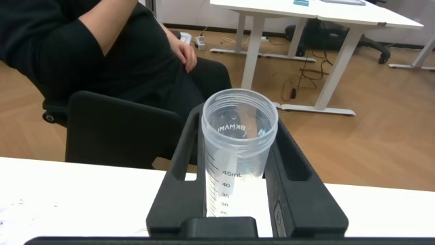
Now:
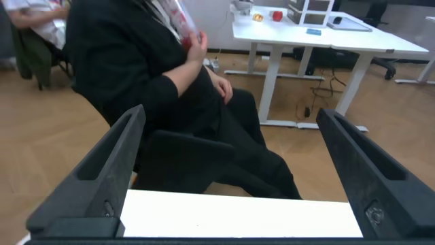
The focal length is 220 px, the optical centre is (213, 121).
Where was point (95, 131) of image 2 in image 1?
hidden
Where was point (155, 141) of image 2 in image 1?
[76, 103]
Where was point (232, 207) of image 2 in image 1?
[138, 181]
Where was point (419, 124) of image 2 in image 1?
[409, 109]
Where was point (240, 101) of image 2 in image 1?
[210, 73]
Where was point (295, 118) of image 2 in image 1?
[280, 99]
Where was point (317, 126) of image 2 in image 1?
[302, 109]
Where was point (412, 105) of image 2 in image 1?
[404, 90]
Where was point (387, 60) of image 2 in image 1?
[383, 44]
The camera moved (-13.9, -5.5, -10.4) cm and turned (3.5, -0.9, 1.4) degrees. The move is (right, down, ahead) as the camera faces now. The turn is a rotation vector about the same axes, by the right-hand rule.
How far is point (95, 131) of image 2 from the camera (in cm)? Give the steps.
Same point in image 1: hidden, so can't triangulate
Depth: about 163.2 cm
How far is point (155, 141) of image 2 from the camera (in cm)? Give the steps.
Same point in image 1: (76, 103)
Lens distortion: small
Without the rotation = (76, 103) rotated by (-3.5, 0.9, -1.4) degrees = (81, 120)
Disparity in x = 81 - 155 = -74 px
Pixels from centre = 81 - 213 = -132 px
Depth = (focal length * move right - pixels from centre * move ahead) / disparity = (220 * (-13.9) - (-132) * (-10.4)) / (-74) = (-3058 - 1372.8) / (-74) = -4430.8 / (-74) = 59.9 cm
